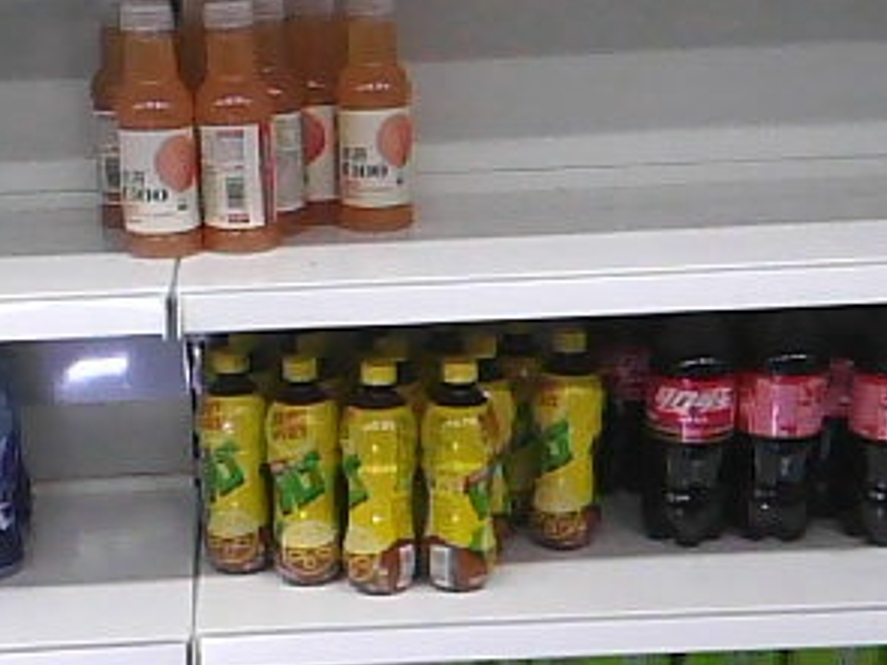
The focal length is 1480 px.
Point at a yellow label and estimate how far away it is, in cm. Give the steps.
Position in the image: (569, 407)
Edge pixels: (568, 377), (568, 513)
Size in pixels = 513 - 377 = 136 px
Real size ≈ 10.8 cm
Distance = focal length · real size / size in pixels = 1480 · 10.8 / 136 = 117.5 cm
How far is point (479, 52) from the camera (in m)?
1.25
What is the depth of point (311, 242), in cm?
109.2
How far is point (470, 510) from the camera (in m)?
1.11
